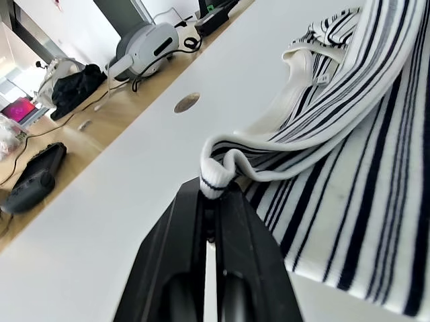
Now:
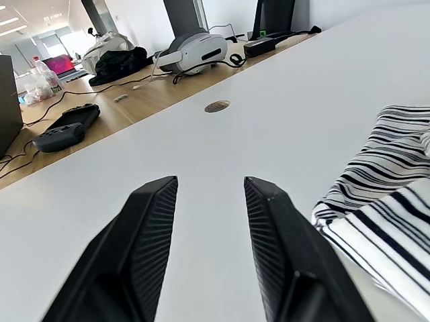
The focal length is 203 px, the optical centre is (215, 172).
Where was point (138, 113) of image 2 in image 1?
[105, 137]
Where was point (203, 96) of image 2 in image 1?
[169, 95]
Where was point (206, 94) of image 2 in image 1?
[171, 92]
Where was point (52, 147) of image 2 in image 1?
[24, 206]
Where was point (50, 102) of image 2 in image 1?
[18, 152]
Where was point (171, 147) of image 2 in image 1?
[149, 167]
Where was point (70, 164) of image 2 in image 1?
[46, 220]
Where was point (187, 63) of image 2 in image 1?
[140, 64]
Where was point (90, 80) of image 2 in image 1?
[51, 116]
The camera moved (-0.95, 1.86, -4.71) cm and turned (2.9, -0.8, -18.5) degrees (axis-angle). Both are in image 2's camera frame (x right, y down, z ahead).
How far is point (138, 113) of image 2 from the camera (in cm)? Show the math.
Same point in image 1: (105, 137)
Lens distortion: small
Corrected for the turn = (105, 137) rotated by (-2.9, 0.8, 18.5) degrees = (125, 116)
Shift in x = 125 − 138 = -13 px
Pixels from centre = 125 − 215 = -90 px
Depth = (focal length × move right − pixels from centre × move ahead) / shift = (203 × (-0.95) − (-90) × (-4.71)) / (-13) = (-192.85 − 423.9) / (-13) = -616.75 / (-13) = 47.4 cm
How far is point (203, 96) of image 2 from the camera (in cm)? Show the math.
Same point in image 1: (169, 95)
Lens distortion: small
Corrected for the turn = (169, 95) rotated by (-2.9, 0.8, 18.5) degrees = (197, 97)
Shift in x = 197 − 203 = -6 px, too small to triangulate
Depth ≈ 44.1 cm
